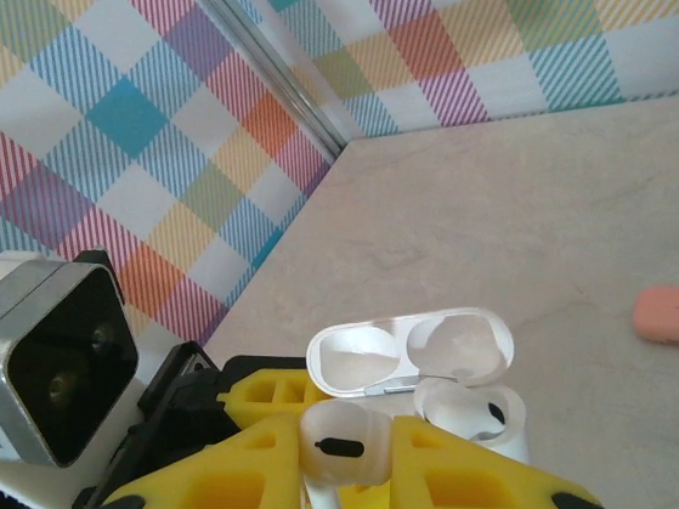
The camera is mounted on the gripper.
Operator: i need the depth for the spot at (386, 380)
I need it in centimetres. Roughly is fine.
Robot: I'd estimate 14 cm.
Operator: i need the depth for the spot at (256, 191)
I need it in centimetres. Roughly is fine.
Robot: I'd estimate 86 cm.
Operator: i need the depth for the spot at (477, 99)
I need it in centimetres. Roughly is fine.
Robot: I'd estimate 68 cm.
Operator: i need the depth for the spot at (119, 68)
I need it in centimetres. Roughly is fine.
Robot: I'd estimate 70 cm.
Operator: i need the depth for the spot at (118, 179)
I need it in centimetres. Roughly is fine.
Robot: I'd estimate 70 cm.
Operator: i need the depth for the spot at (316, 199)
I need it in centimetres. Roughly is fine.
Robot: I'd estimate 84 cm.
